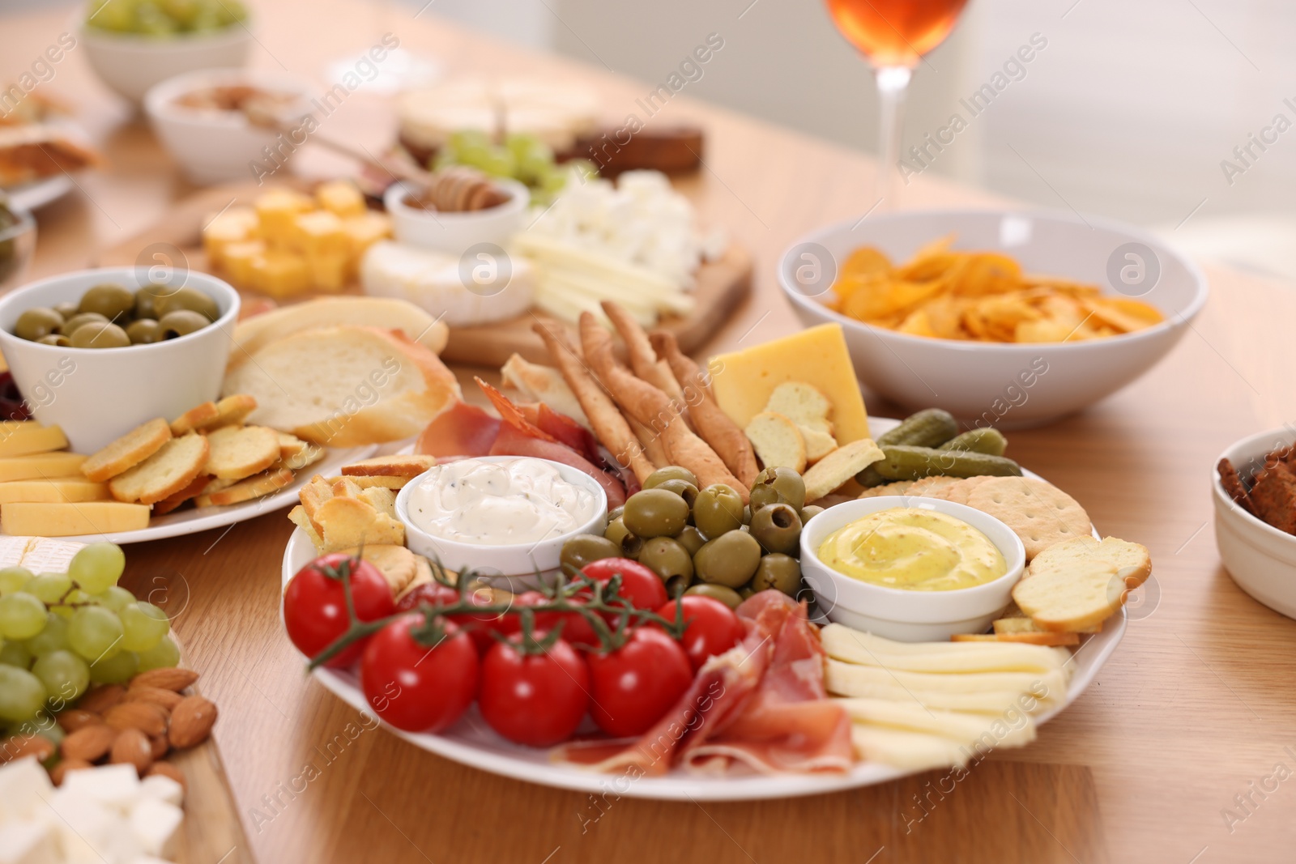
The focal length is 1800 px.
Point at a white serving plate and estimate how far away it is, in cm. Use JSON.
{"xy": [669, 786], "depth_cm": 57.1}
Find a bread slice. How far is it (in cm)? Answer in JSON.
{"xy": [345, 386], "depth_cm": 79.2}
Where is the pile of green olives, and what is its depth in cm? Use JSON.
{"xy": [706, 535], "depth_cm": 68.1}
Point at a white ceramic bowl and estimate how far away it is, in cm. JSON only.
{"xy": [982, 362], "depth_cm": 78.5}
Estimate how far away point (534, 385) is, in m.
0.795
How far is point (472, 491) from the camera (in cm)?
67.8
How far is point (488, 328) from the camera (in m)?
0.912
